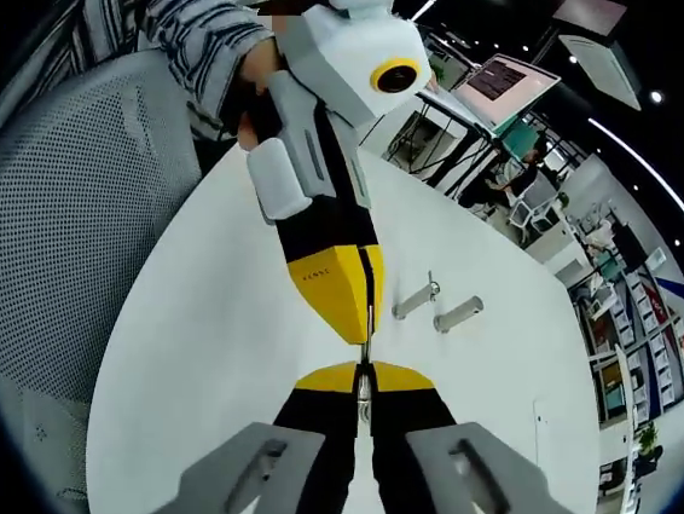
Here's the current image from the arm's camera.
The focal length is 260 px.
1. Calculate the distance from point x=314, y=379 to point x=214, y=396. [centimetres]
approx. 11.8 centimeters
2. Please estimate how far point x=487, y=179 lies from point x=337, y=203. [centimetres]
approx. 226.0 centimeters
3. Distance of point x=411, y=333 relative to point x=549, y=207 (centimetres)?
approx. 352.3 centimeters
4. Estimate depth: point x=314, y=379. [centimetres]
approx. 9.2 centimeters
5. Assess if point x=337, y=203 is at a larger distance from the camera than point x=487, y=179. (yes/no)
no
